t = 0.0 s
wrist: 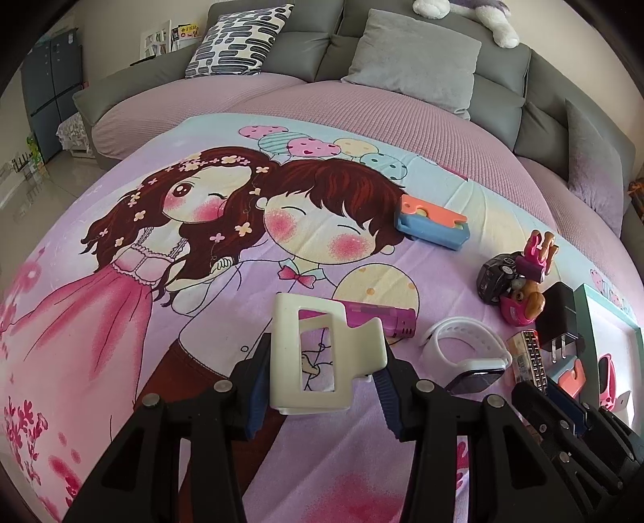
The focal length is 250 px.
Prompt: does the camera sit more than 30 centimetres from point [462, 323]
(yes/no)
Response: No.

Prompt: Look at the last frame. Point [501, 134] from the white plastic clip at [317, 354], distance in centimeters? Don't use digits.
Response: Ninety-six centimetres.

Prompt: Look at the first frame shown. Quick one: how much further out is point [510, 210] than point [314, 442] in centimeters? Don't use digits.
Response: Fifteen centimetres.

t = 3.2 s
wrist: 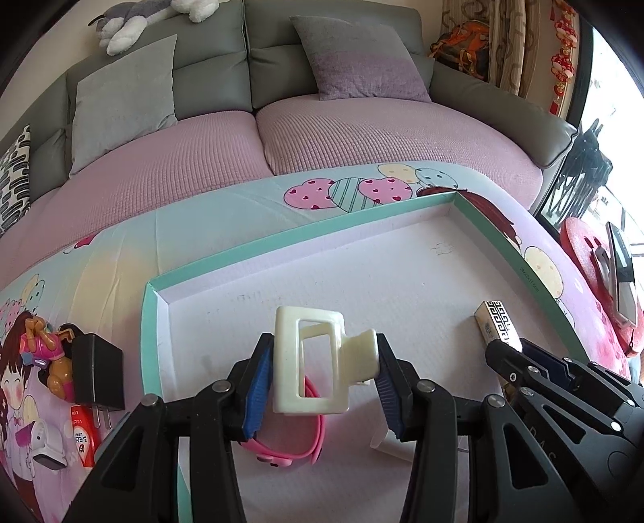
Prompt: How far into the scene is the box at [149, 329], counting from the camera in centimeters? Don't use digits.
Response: Thirteen centimetres.

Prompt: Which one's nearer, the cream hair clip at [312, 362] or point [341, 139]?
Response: The cream hair clip at [312, 362].

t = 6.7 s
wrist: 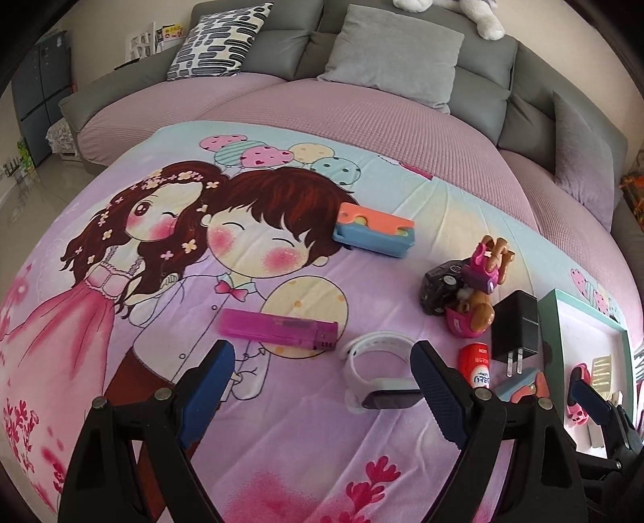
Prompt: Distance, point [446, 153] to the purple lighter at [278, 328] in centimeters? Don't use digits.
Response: Forty-two centimetres.

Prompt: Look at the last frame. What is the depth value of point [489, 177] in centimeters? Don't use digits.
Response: Thirty-five centimetres.

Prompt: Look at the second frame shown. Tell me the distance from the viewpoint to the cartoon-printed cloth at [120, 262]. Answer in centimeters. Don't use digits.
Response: Twenty centimetres.

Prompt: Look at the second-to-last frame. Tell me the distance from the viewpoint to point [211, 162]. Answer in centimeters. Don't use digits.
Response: Thirty-four centimetres.

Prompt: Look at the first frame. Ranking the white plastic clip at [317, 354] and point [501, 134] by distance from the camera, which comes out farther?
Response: Point [501, 134].

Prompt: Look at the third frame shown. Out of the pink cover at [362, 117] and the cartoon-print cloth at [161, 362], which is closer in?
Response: The cartoon-print cloth.

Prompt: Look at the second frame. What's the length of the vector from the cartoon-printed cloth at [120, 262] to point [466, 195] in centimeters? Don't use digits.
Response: Forty-one centimetres.

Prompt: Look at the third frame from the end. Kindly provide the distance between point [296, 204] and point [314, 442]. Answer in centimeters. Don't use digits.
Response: Seventeen centimetres.

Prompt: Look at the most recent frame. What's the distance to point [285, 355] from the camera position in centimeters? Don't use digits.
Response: Fifteen centimetres.

